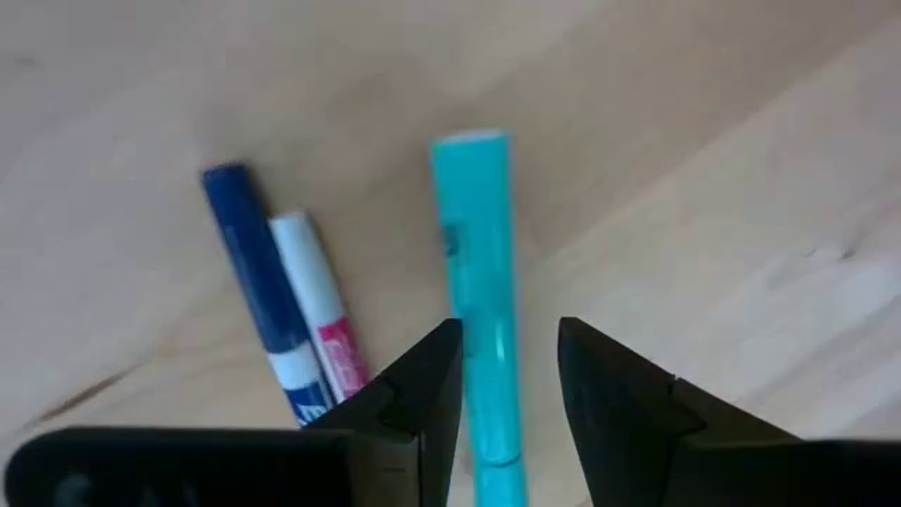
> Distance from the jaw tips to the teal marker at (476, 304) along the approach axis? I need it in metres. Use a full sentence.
Counting only the direction the gripper points, the teal marker at (476, 304) is ahead of the jaw tips by 0.011 metres.
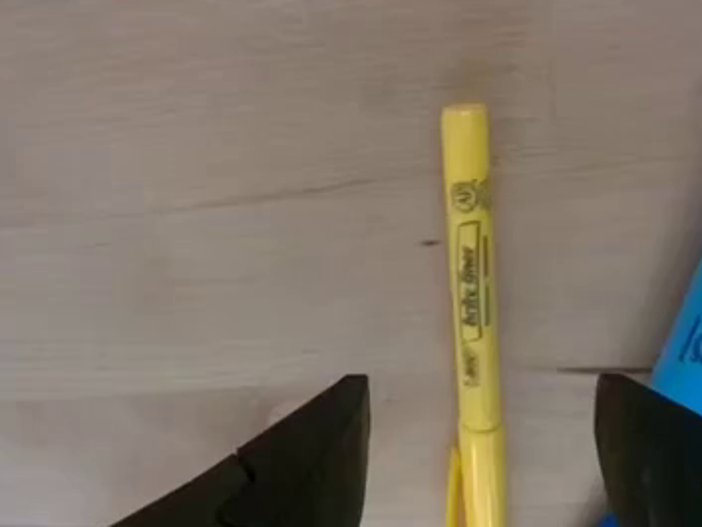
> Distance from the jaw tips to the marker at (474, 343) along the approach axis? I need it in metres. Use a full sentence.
Counting only the direction the gripper points, the marker at (474, 343) is ahead of the jaw tips by 0.035 metres.
